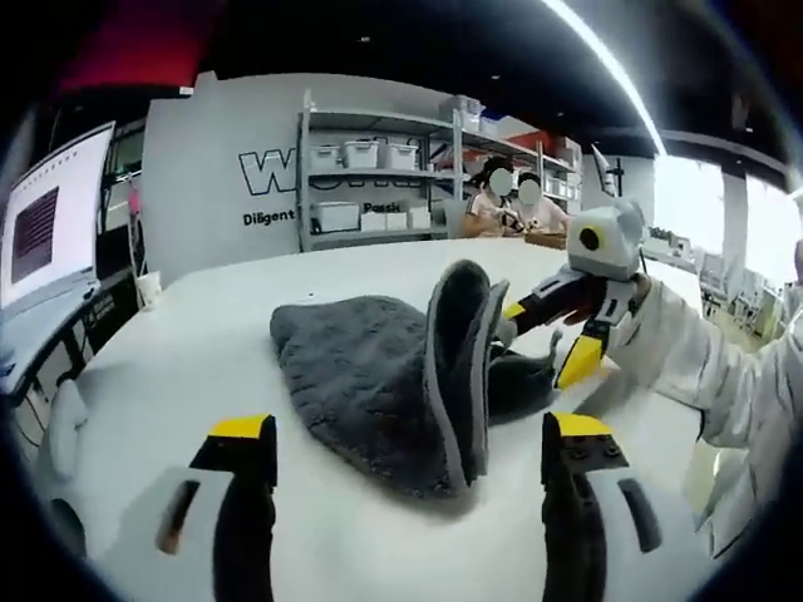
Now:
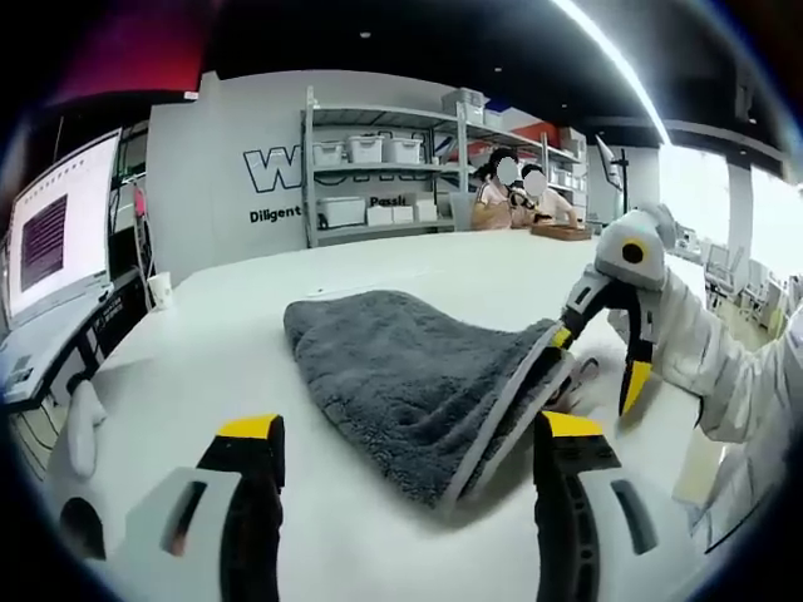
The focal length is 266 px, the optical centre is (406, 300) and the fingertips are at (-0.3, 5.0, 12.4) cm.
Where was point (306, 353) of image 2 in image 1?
[292, 358]
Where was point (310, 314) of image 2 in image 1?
[298, 318]
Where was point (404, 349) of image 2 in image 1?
[393, 356]
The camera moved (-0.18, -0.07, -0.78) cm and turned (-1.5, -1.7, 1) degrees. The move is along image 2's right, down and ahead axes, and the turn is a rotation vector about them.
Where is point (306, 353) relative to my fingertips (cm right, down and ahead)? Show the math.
Same point in image 1: (292, 358)
Lens distortion: small
Corrected for the turn = (292, 358) rotated by (1.5, 1.7, -1) degrees = (303, 352)
Shift in x = 303 - 306 = -3 px, too small to triangulate
Depth ≈ 25.9 cm
Right of the camera ≈ -10.3 cm
Down from the camera ≈ 5.4 cm
From the fingertips = (right, down, depth) - fingertips = (-10.3, 5.4, 25.9) - (-0.3, 5.0, 12.4) = (-10.0, 0.4, 13.5) cm
Between the fingers? no
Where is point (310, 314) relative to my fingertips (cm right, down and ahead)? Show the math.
Same point in image 1: (298, 318)
Lens distortion: small
Corrected for the turn = (298, 318) rotated by (1.5, 1.7, -1) degrees = (308, 313)
Shift in x = 308 - 310 = -2 px, too small to triangulate
Depth ≈ 33.2 cm
Right of the camera ≈ -12.5 cm
Down from the camera ≈ 1.7 cm
From the fingertips = (right, down, depth) - fingertips = (-12.5, 1.7, 33.2) - (-0.3, 5.0, 12.4) = (-12.2, -3.3, 20.8) cm
Between the fingers? no
